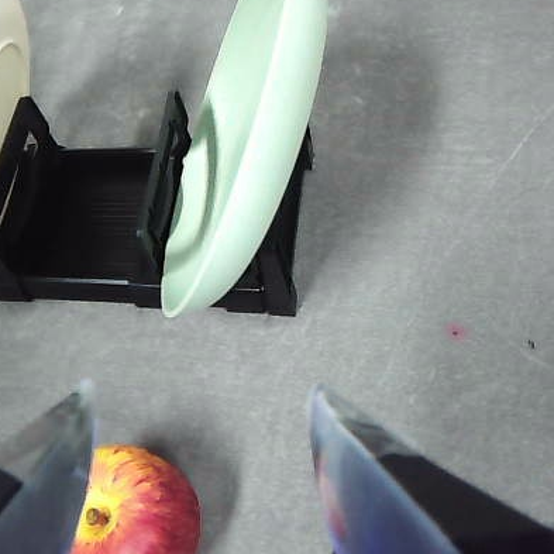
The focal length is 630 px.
Query: Which way is the apple near (133, 525) from the fingertips, left or right, and how far?
Result: 0.031 m to the left
Query: To aim at the apple near (133, 525), must I shift up or down in what my camera sees?
Result: down
Query: If the gripper moves 0.07 m in the direction it points, is it still short of the apple near (133, 525), or not? Write 1 for yes and 0 for no.
Result: 1
